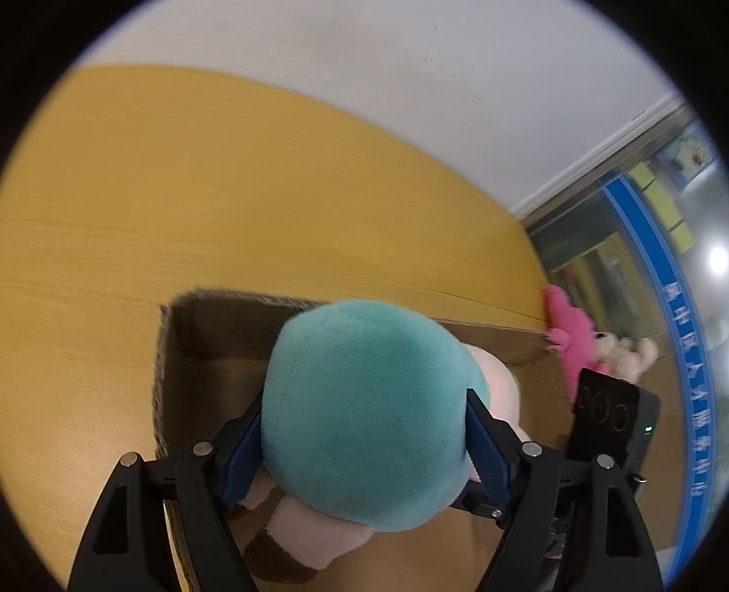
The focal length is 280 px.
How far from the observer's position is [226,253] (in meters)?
0.255

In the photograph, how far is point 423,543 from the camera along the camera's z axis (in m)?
0.209

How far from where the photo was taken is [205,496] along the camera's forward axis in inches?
2.03

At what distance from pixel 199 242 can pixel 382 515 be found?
27.9cm

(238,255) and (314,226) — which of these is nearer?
(238,255)

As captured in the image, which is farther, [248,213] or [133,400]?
[248,213]

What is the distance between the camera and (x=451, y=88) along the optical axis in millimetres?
373

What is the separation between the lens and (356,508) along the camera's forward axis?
3.23 inches

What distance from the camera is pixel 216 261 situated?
0.245 metres

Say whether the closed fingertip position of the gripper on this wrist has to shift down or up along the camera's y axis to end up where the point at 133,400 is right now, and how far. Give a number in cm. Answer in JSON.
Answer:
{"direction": "down", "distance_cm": 3.3}

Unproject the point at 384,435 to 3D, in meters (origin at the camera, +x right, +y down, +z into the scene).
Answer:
(0.006, 0.039, 0.085)

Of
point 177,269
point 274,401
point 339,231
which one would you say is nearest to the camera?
point 274,401

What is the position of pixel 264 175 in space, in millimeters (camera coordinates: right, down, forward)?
(-138, -192, 332)

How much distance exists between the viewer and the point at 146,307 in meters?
0.189

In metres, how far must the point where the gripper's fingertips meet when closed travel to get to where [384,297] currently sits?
0.233

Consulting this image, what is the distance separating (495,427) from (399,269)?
1.092 ft

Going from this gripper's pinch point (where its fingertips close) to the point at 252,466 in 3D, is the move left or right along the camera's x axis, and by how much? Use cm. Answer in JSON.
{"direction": "left", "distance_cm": 4.0}

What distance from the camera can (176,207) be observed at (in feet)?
0.786

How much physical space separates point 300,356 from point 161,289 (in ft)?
0.653

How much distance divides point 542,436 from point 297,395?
1.215 ft

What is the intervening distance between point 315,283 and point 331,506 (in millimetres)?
246

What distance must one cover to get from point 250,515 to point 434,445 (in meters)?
0.167

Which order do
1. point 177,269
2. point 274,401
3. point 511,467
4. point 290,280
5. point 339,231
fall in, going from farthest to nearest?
1. point 339,231
2. point 290,280
3. point 177,269
4. point 274,401
5. point 511,467

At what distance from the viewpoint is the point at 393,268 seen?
39.1 cm

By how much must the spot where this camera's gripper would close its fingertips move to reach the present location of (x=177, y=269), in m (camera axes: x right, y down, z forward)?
(-0.177, -0.077, 0.087)

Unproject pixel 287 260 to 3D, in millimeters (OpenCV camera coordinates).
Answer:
(-85, -60, 295)

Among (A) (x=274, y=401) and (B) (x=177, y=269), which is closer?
(A) (x=274, y=401)
